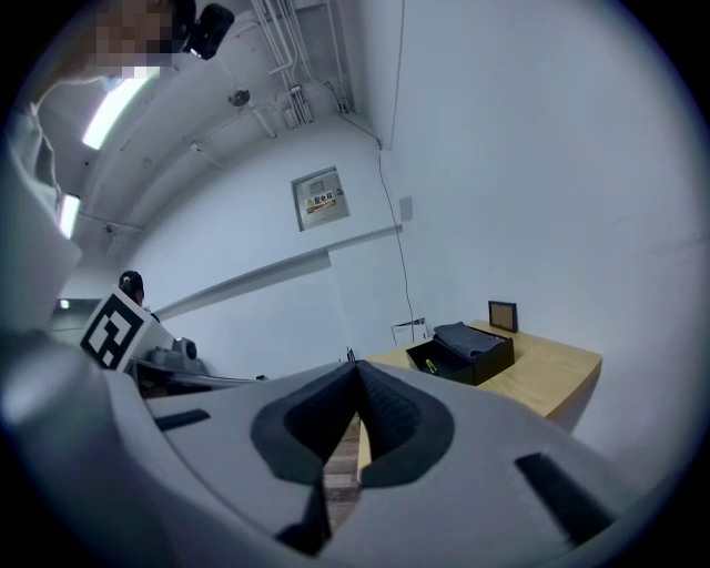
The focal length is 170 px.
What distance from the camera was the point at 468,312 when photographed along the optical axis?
0.804m

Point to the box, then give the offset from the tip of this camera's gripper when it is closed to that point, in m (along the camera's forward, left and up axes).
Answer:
(462, 353), offset (0.270, -0.285, -0.138)

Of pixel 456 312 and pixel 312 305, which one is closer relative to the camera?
pixel 456 312

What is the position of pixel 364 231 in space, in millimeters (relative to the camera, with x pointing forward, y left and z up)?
(1333, -70, 404)

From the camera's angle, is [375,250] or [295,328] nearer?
[375,250]

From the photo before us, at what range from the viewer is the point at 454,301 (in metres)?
0.938

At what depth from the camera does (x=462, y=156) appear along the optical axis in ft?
1.713

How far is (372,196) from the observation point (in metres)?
1.343

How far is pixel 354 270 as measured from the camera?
1383mm

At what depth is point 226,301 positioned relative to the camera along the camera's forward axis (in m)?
1.597

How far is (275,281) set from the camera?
61.03 inches

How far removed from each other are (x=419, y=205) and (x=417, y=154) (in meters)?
0.340

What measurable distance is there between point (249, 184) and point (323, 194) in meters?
0.905

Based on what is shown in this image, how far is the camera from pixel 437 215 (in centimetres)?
88.4

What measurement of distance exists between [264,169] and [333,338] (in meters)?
1.915

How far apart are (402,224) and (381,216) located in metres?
0.191

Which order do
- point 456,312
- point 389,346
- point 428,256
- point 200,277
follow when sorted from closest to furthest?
point 456,312
point 428,256
point 389,346
point 200,277

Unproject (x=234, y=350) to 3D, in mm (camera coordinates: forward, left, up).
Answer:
(1585, 1380, -790)
